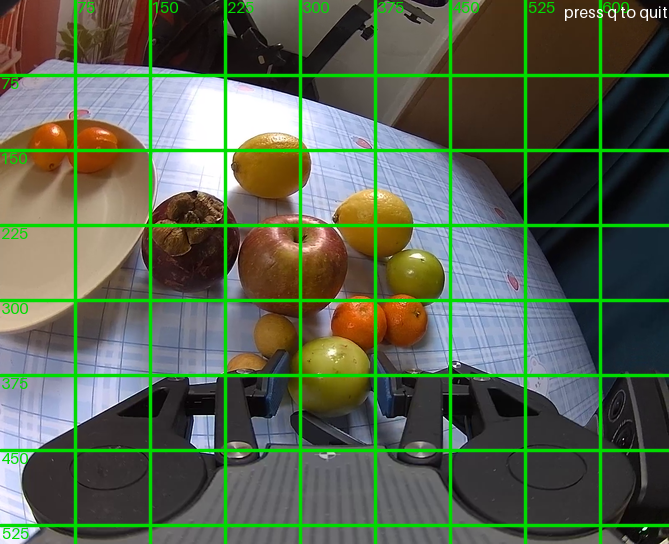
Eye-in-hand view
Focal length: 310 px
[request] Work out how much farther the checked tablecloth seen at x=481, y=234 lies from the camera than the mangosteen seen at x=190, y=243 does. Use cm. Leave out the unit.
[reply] 23.8
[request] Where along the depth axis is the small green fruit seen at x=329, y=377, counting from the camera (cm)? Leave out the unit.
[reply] 13.8
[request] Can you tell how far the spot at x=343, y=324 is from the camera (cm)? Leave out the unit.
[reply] 19.3
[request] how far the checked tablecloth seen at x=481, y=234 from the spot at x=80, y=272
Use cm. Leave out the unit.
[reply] 43.1
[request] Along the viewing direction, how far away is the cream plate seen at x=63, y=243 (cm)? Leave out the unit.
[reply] 15.0
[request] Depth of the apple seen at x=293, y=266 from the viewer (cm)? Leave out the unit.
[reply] 15.8
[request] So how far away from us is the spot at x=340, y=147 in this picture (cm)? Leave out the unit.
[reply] 34.6
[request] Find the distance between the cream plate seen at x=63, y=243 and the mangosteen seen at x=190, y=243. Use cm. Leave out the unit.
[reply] 10.8
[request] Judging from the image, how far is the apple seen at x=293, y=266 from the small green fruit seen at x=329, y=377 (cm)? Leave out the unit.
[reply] 5.8
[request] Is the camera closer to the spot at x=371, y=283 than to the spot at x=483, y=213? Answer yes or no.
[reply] yes
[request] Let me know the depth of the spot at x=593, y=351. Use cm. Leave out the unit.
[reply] 39.8
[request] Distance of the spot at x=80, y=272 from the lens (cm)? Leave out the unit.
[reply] 14.8
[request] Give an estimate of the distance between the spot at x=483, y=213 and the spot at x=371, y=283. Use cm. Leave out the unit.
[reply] 28.7
